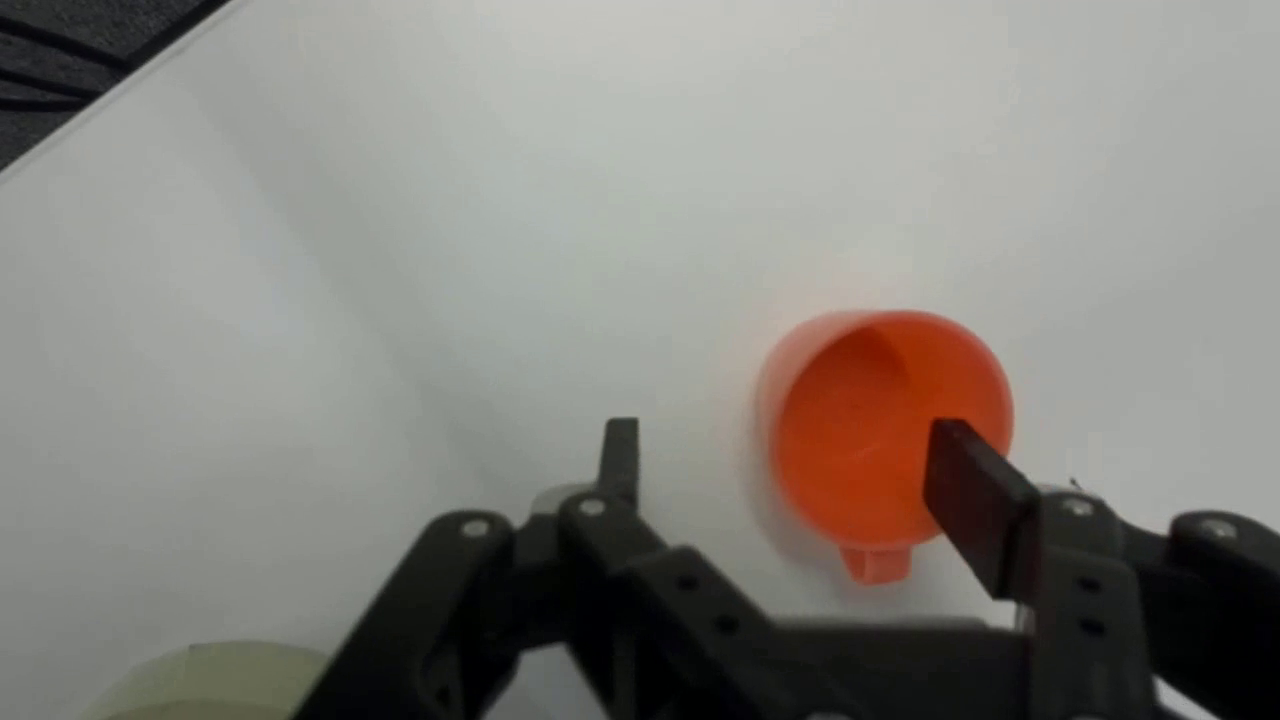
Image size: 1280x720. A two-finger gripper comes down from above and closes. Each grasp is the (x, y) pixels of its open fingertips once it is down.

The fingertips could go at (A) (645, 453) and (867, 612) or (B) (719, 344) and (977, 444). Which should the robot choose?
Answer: B

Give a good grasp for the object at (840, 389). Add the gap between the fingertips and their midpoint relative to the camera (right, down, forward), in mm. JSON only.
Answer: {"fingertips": [[726, 381], [946, 465]], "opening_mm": 72, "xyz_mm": [56, 18, 208]}

